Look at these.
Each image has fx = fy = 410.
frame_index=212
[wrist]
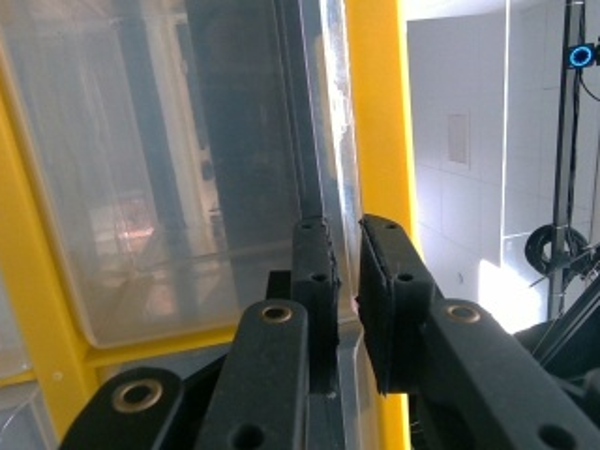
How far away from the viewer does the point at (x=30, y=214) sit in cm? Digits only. 9
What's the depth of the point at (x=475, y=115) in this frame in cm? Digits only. 222
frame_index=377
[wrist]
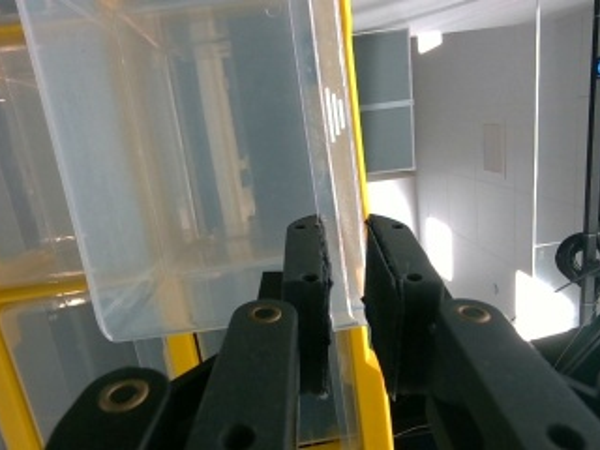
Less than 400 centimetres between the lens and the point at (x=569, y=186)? yes
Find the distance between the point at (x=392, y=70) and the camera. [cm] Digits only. 224
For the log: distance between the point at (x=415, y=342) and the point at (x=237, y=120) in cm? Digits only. 13
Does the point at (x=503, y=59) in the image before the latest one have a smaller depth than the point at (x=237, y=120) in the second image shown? no
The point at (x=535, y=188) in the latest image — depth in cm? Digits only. 215
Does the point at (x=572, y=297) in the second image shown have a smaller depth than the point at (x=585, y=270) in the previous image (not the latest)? no
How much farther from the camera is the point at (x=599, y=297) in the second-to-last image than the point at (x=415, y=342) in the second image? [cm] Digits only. 124
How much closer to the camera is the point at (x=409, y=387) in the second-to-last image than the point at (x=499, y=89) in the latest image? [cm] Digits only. 214
